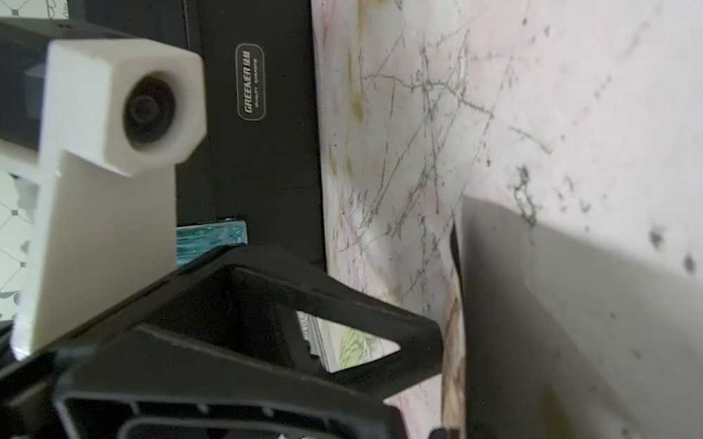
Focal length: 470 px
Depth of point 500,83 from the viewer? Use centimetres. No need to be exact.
Point 500,83 appears at a camera distance of 11 centimetres.
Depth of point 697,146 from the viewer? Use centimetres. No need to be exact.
Point 697,146 appears at a camera distance of 6 centimetres.
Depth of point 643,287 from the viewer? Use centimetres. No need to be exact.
Point 643,287 appears at a camera distance of 7 centimetres.
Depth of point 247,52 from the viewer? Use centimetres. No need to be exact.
Point 247,52 appears at a camera distance of 42 centimetres.
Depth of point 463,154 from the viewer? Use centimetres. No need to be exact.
Point 463,154 appears at a camera distance of 13 centimetres.
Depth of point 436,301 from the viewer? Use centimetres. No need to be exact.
Point 436,301 appears at a camera distance of 17 centimetres.
